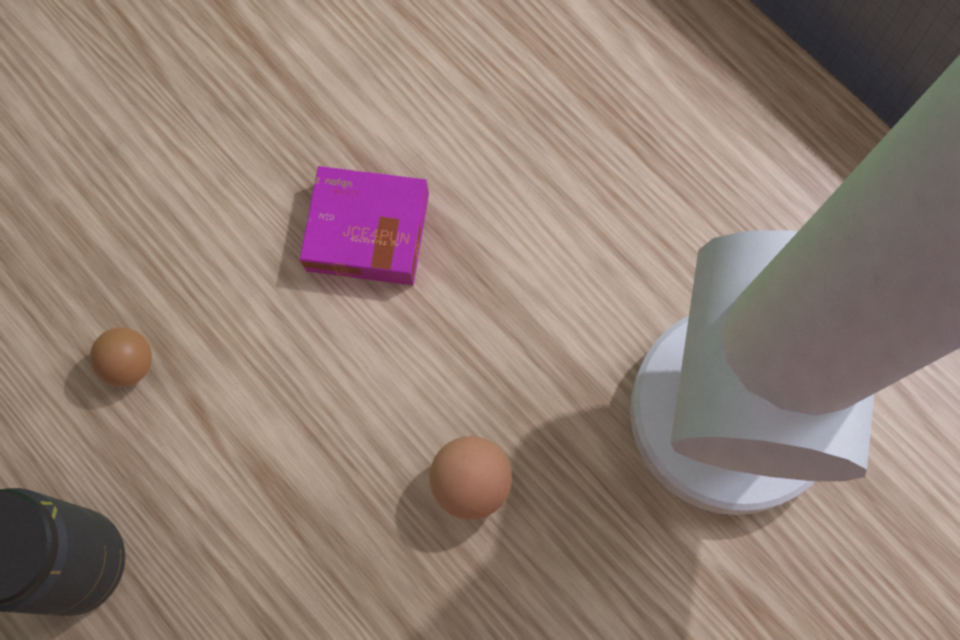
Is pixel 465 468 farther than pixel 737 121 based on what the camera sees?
No

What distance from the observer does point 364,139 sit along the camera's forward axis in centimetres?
90.7

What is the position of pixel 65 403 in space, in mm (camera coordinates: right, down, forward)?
(-302, 61, 859)

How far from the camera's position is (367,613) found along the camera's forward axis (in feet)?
2.663

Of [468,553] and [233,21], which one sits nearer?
[468,553]

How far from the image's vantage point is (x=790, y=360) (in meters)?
0.556

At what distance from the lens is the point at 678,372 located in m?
0.814

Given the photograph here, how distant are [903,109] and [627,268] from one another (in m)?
0.261

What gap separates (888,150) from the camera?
0.417 metres

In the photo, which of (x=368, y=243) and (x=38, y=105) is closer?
(x=368, y=243)

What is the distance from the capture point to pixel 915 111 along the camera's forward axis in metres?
0.401

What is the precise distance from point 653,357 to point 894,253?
1.316 feet

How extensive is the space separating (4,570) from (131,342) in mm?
192

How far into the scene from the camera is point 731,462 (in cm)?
69.3

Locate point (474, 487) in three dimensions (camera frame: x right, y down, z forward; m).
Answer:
(-0.004, 0.111, 0.778)

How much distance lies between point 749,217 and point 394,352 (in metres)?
0.283

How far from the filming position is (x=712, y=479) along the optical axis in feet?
2.603

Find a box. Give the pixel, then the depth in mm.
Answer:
(365, 225), 856 mm
